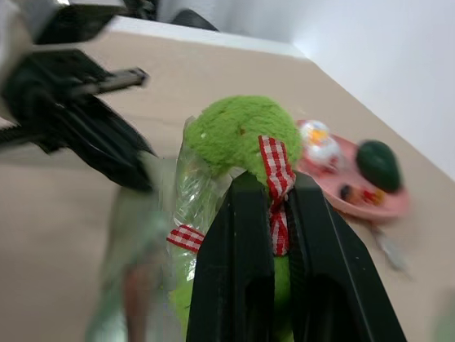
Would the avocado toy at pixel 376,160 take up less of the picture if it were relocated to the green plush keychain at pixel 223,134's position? No.
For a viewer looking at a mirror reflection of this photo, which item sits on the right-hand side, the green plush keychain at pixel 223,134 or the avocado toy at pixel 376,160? The green plush keychain.
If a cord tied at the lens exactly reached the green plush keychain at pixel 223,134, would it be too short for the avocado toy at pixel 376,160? Yes.
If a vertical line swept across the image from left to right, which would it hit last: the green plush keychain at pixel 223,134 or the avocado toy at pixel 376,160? The avocado toy.
